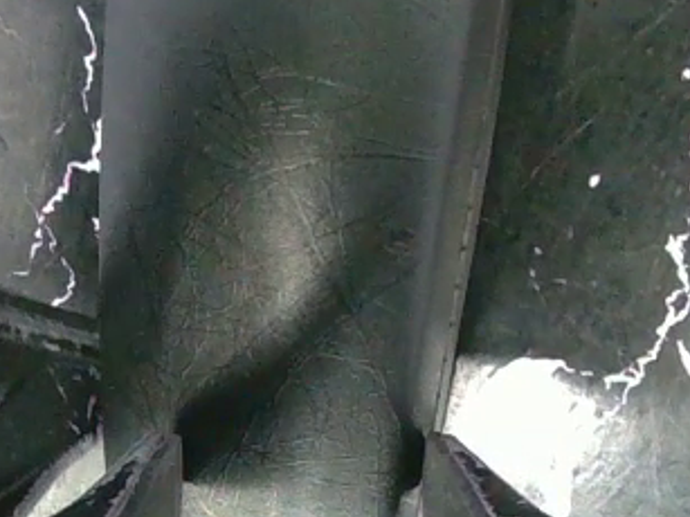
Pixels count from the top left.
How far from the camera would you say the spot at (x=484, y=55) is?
0.135 m

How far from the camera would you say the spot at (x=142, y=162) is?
0.143 m

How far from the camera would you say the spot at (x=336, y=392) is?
0.146 m

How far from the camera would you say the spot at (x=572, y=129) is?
0.152 m

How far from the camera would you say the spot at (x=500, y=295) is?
0.164 m

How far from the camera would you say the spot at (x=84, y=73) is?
0.173 m

